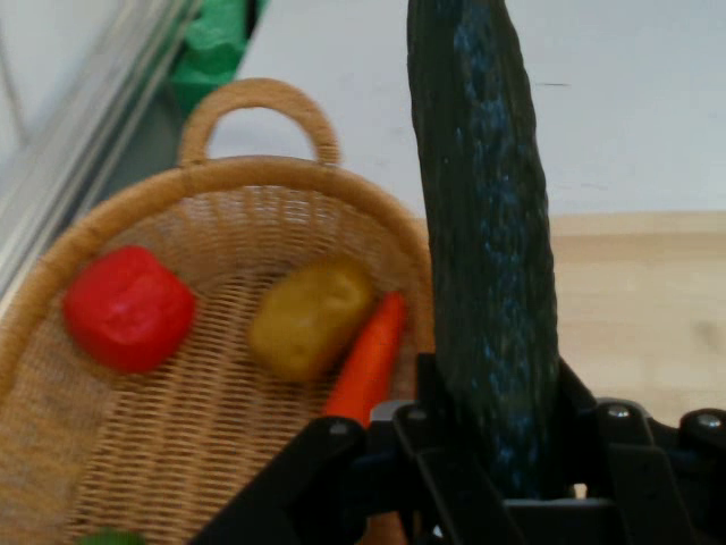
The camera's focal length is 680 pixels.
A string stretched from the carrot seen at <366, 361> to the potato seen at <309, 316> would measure four centimetres.
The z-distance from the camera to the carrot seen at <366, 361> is thirty-nine centimetres.
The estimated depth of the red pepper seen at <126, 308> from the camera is forty centimetres.
